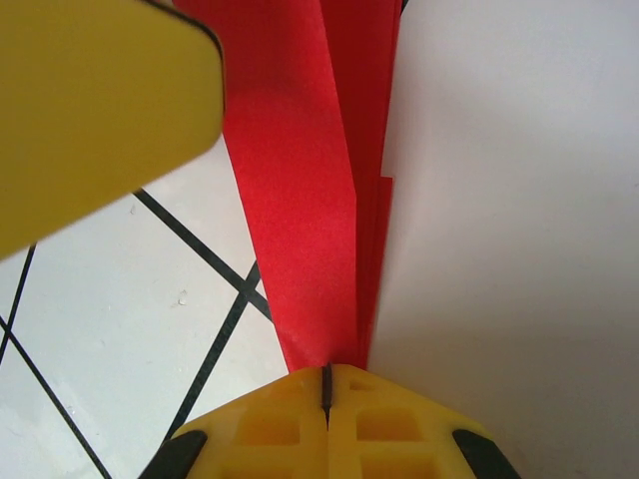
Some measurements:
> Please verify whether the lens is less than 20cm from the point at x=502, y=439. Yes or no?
yes
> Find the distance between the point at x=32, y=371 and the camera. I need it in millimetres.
168
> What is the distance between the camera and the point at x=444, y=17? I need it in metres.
0.079
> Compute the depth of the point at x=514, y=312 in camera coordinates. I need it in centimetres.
7.6
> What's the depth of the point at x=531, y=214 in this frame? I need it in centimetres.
7.4
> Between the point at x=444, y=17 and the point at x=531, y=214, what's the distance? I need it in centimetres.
4.3
